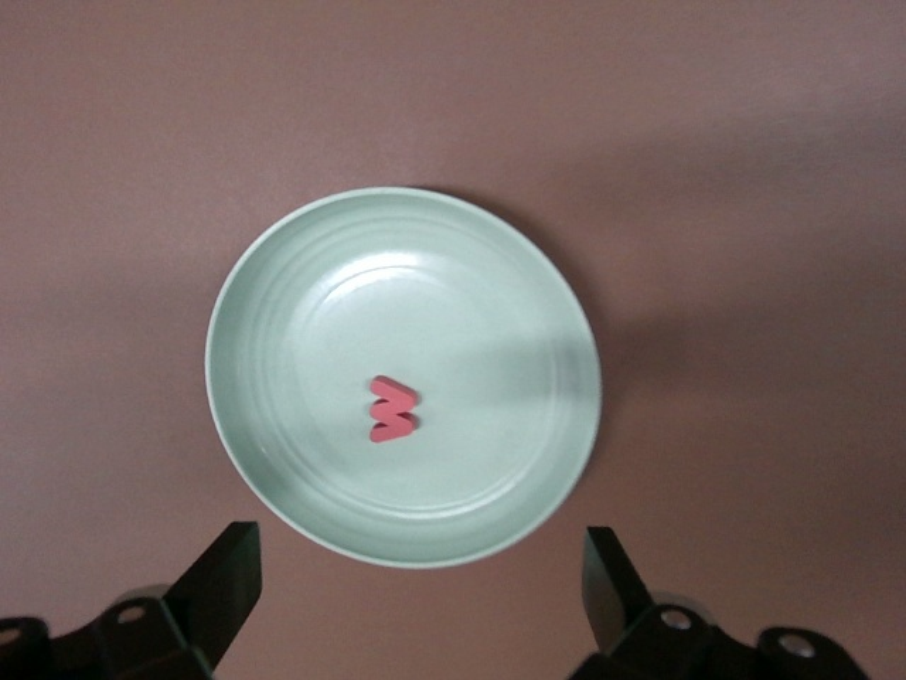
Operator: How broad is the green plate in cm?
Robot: roughly 19.6cm
